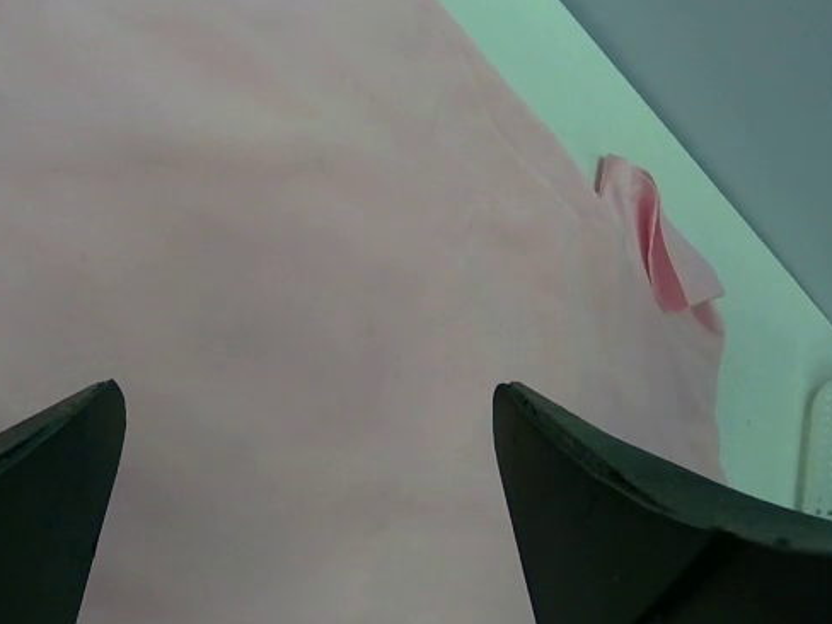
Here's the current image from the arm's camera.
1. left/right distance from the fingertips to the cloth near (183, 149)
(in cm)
left 6.4
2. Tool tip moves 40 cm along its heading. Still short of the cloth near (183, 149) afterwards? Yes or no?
No.
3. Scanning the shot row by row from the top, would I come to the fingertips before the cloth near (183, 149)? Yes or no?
No.
